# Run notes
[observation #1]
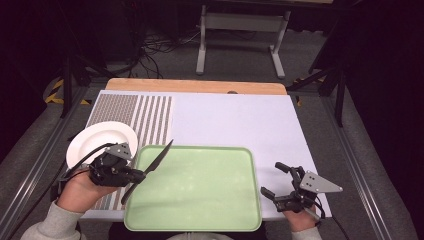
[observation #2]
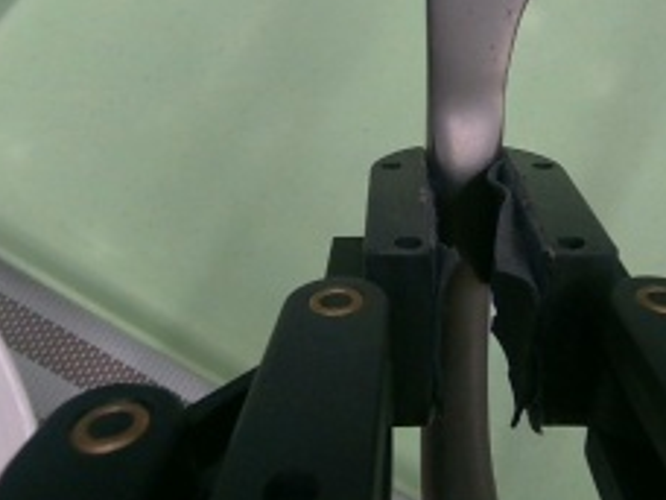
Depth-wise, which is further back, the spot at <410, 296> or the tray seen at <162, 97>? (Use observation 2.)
tray seen at <162, 97>
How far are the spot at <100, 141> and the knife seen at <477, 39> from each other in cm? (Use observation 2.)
13.8
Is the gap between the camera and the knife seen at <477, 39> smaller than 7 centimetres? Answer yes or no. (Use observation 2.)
No
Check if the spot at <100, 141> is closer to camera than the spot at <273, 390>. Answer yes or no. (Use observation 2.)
No
